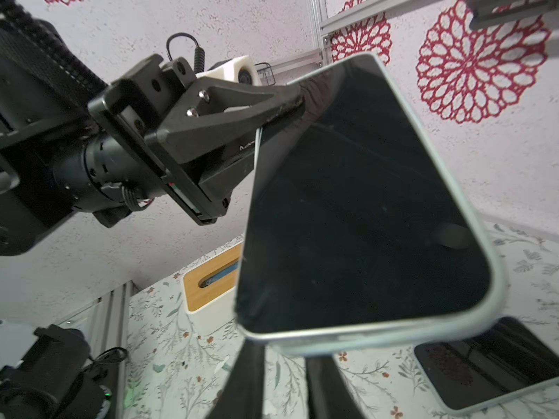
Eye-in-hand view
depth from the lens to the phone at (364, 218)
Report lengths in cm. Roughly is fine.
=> 7cm, roughly.
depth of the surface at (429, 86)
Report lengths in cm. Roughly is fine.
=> 51cm, roughly.
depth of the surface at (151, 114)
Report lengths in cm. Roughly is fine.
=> 13cm, roughly.
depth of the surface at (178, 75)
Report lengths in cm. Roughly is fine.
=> 14cm, roughly.
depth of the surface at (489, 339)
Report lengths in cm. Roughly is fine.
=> 30cm, roughly.
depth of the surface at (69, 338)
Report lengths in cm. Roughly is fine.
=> 32cm, roughly.
